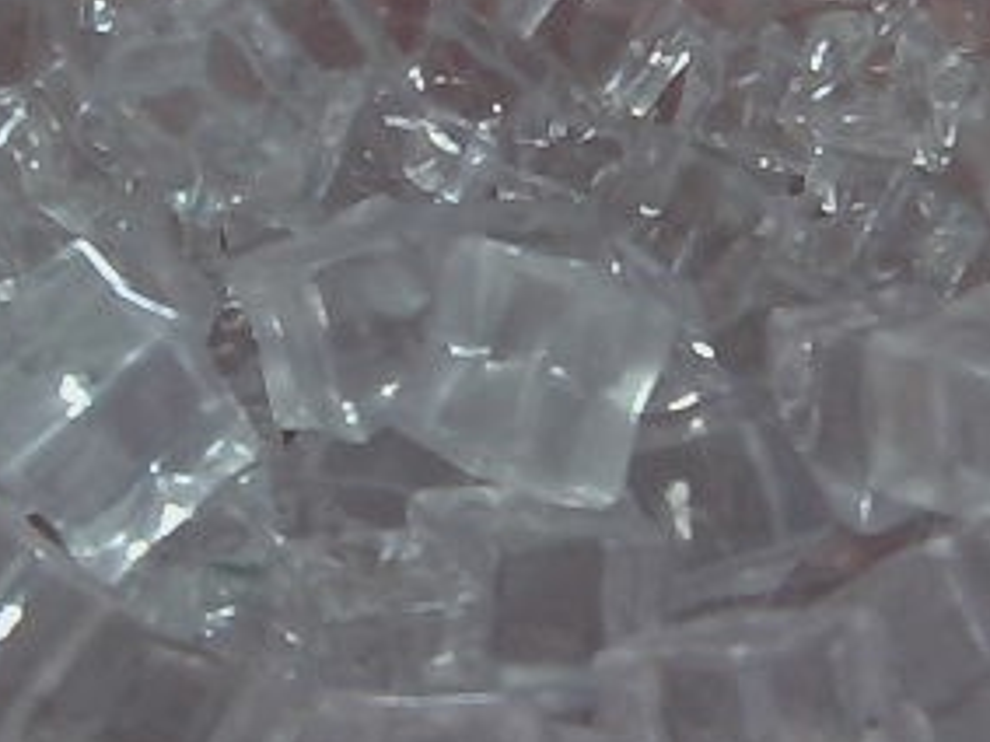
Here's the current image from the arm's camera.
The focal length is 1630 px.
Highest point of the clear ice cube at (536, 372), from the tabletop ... 6.9 centimetres
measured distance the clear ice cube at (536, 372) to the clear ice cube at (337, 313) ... 2.4 centimetres
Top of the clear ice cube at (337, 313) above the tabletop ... 6.9 centimetres
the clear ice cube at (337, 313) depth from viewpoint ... 18.8 centimetres
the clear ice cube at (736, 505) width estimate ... 1.8 centimetres
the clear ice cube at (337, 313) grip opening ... 2.1 centimetres
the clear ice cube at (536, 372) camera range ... 18.1 centimetres
